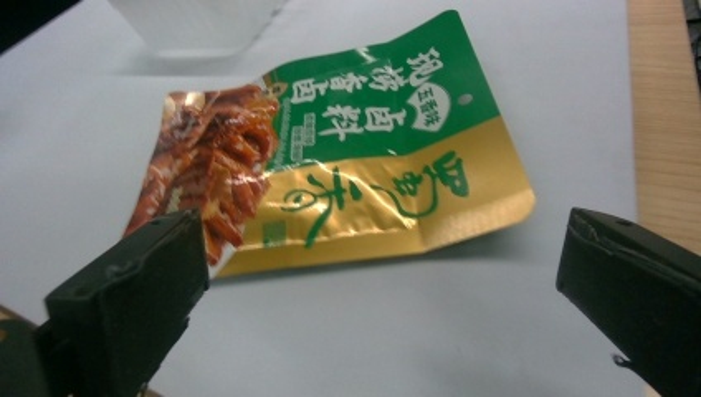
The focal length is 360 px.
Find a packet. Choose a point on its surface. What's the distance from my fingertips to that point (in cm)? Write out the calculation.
Where the fingertips would meet: pixel (378, 219), depth ≈ 11.2 cm
Packet: pixel (344, 161), depth ≈ 20.4 cm
Ahead = object depth - fingertip depth = 20.4 - 11.2 = 9.2 cm
Right of the fingertips ≈ -1.2 cm
Down from the fingertips ≈ -2.7 cm
Distance = √(ahead² + right² + down²) = √(9.2² + (-1.2)² + (-2.7)²) = 9.7 cm
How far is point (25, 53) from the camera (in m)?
0.468
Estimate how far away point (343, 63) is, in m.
0.253
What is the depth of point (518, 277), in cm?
16.1
